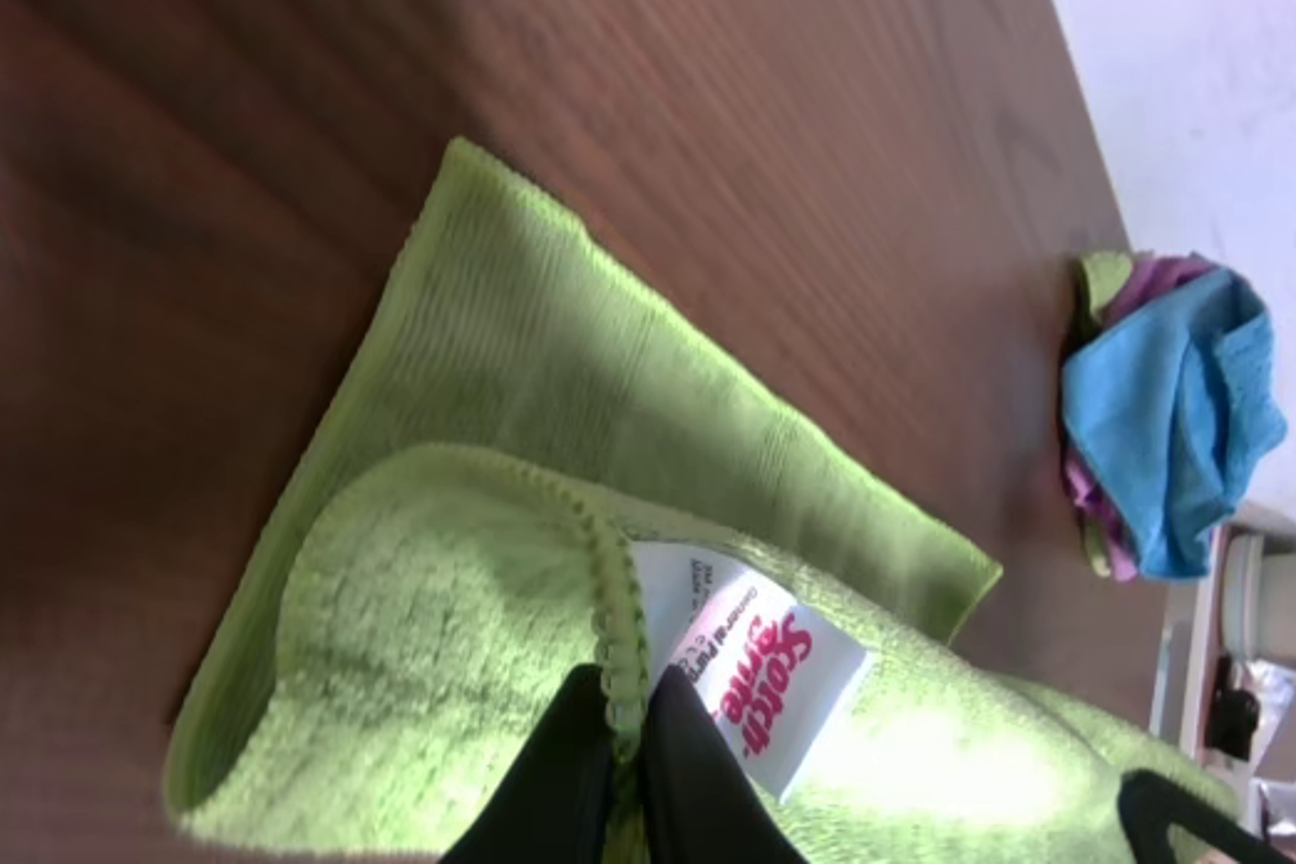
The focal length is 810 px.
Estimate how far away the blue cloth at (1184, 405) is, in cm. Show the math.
Actual size: about 12.7 cm
Endpoints: (1135, 313), (1235, 499)
Size in the image = sqrt((1235 - 1135)^2 + (499 - 313)^2) = 211 px
Distance = focal length * actual size / size in the image = 810 * 12.7 / 211 = 48.8 cm
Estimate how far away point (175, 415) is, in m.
0.125
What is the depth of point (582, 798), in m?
0.063
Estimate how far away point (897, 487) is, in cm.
32.5
